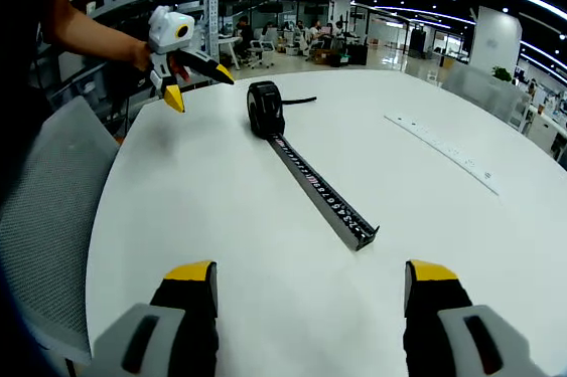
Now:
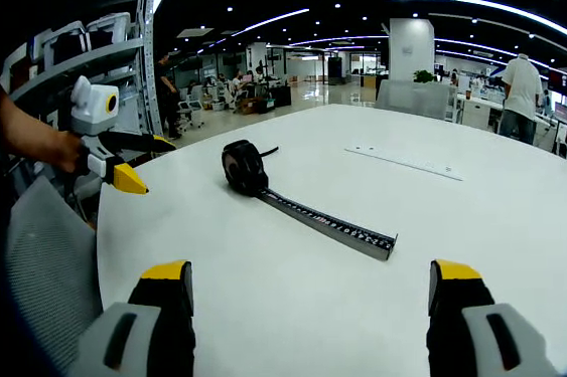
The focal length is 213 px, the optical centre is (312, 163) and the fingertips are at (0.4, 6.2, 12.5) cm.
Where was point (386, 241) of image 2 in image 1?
[366, 229]
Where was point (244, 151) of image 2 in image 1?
[263, 91]
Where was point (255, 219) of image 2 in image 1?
[254, 161]
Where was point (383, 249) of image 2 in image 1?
[356, 237]
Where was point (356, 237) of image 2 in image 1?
[335, 212]
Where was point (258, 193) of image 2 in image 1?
[269, 137]
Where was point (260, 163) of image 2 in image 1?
[277, 107]
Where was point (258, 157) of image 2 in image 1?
[277, 100]
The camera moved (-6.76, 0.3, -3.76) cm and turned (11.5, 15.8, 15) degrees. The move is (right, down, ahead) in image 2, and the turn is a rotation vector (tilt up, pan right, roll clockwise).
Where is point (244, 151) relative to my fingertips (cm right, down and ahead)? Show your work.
Match in image 1: (263, 91)
Lens distortion: small
With the camera's turn undone = (263, 91) rotated by (-11.5, -15.8, -15) degrees = (186, 154)
Disparity in x = 186 - 244 = -58 px
Pixels from centre = 186 - 312 = -126 px
Depth = (focal length * move right - pixels from centre * move ahead) / disparity = (213 * (-6.76) - (-126) * (-3.76)) / (-58) = (-1439.88 - 473.76) / (-58) = -1913.64 / (-58) = 33.0 cm
Right of the camera ~ -11.0 cm
Down from the camera ~ -2.0 cm
From the fingertips = (right, down, depth) - fingertips = (-11.0, -2.0, 33.0) - (0.4, 6.2, 12.5) = (-11.4, -8.2, 20.5) cm
Between the fingers? no
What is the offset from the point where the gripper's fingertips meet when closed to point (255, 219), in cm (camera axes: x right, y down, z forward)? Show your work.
Match in image 1: (254, 161)
Lens distortion: small
With the camera's turn undone = (254, 161) rotated by (-11.5, -15.8, -15) degrees = (190, 233)
Disparity in x = 190 - 255 = -65 px
Pixels from centre = 190 - 312 = -122 px
Depth = (focal length * move right - pixels from centre * move ahead) / disparity = (213 * (-6.76) - (-122) * (-3.76)) / (-65) = (-1439.88 - 458.72) / (-65) = -1898.6 / (-65) = 29.2 cm
Right of the camera ~ -8.3 cm
Down from the camera ~ 8.1 cm
From the fingertips = (right, down, depth) - fingertips = (-8.3, 8.1, 29.2) - (0.4, 6.2, 12.5) = (-8.7, 1.9, 16.7) cm
Between the fingers? no
